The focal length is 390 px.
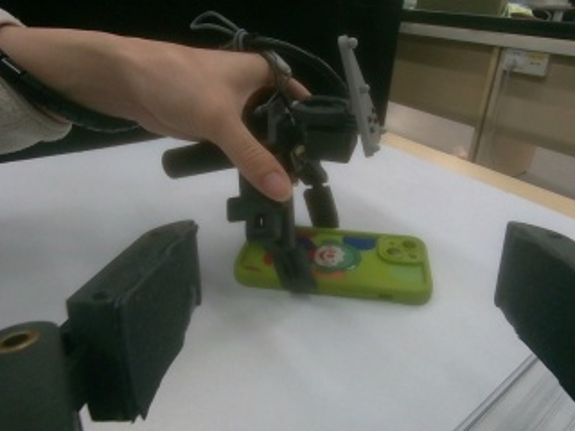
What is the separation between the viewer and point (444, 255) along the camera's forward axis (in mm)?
330

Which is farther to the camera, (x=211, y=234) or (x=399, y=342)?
(x=211, y=234)

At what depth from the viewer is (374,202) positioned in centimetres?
41.8

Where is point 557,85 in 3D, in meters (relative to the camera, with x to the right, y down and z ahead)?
(1.018, -0.491, 1.392)

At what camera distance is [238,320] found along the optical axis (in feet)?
0.885

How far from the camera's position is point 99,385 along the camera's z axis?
0.068 metres

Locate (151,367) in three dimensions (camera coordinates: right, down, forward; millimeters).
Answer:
(-25, 28, 74)

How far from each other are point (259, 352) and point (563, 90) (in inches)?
64.78

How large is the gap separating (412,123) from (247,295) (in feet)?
8.983

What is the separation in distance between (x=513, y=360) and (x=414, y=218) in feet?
0.582

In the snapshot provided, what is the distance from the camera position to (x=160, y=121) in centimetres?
24.8

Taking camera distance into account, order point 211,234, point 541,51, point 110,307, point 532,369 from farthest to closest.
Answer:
point 541,51 → point 211,234 → point 532,369 → point 110,307

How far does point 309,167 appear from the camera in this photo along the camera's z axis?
12.07 inches

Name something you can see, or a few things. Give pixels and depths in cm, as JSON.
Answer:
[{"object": "case", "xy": [338, 264], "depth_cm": 30.3}]

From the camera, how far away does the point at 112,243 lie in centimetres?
35.2

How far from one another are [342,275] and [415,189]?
20.1cm

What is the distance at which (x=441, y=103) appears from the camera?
182.4 cm

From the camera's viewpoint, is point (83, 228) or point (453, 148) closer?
point (83, 228)
